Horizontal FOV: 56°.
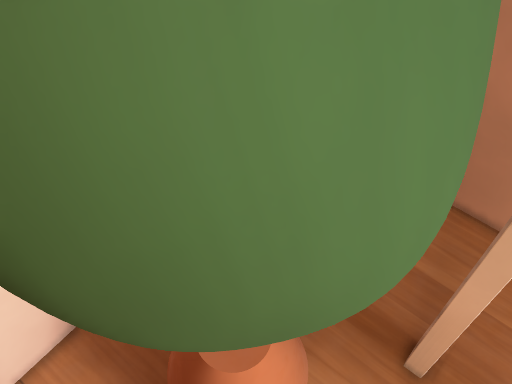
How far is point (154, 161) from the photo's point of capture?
159 millimetres

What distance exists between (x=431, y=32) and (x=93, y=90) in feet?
0.397

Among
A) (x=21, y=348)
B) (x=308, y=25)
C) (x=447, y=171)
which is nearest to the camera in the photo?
(x=308, y=25)

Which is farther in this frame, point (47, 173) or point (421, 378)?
point (421, 378)

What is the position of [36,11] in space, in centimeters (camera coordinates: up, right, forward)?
(5.1, -6.2, 13.7)

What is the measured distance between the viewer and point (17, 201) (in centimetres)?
18.3

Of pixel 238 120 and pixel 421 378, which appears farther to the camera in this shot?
pixel 421 378

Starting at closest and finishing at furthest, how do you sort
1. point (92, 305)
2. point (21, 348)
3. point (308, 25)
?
1. point (308, 25)
2. point (92, 305)
3. point (21, 348)

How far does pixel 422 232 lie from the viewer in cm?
24.5

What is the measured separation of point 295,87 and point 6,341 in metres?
1.168

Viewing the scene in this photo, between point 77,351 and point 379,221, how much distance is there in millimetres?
1235

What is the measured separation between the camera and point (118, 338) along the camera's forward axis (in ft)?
1.051

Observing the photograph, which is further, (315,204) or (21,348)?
(21,348)

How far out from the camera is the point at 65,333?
4.167 feet

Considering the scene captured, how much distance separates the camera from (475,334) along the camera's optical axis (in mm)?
1272

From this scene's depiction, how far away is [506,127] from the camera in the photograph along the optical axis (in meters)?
1.222

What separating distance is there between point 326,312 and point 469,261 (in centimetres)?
128.7

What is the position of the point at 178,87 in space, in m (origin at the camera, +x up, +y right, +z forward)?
(0.032, -0.023, 0.146)

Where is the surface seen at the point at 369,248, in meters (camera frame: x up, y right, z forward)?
(-0.025, 0.051, 0.217)

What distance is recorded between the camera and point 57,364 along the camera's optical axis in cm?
123.4

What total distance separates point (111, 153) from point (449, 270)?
138.7cm

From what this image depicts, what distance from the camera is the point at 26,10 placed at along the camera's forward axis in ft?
0.450

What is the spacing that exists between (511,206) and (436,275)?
289mm
